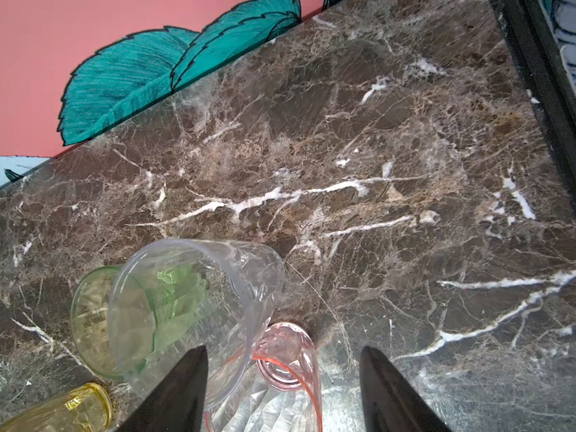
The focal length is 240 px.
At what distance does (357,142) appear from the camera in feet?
0.798

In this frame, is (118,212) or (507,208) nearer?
(507,208)

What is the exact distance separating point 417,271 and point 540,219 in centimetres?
10.6

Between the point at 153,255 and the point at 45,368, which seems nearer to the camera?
the point at 153,255

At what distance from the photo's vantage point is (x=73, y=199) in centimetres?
30.9

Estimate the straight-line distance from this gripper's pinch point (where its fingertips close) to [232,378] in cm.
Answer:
4.5

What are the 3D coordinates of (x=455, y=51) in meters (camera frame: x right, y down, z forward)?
(0.151, -0.139, 0.229)

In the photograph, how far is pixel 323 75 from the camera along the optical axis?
0.251m

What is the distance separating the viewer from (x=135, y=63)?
9.95 inches

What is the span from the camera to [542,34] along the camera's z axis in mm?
259

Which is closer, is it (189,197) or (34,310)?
(189,197)

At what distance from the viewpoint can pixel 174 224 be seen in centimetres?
28.0

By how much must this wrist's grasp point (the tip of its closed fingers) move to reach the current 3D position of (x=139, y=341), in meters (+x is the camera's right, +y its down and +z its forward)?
(-0.082, 0.014, 0.043)

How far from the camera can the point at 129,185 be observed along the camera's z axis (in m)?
0.293

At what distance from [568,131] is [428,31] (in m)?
0.146

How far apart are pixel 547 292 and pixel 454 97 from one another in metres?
0.175

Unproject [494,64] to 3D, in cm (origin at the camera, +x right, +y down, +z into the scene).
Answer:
(18.1, -12.5, 22.3)

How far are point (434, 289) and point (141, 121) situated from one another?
1.183 feet

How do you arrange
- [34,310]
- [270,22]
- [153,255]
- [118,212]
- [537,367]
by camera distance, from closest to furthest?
[153,255] < [537,367] < [270,22] < [118,212] < [34,310]

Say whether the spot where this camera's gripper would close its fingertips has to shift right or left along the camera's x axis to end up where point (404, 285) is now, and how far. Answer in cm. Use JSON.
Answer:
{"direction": "right", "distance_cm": 11.3}

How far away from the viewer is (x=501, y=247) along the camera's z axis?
217 millimetres

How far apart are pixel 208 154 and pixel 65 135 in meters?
0.203

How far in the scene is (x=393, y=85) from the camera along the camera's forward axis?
238 millimetres

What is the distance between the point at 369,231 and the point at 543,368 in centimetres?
17.6

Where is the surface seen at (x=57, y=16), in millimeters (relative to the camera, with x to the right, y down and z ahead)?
(-184, -149, 194)

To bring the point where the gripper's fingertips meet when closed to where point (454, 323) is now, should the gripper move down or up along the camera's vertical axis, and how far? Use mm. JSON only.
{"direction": "down", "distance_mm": 38}

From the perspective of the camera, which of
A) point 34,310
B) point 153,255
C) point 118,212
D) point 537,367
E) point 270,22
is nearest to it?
point 153,255
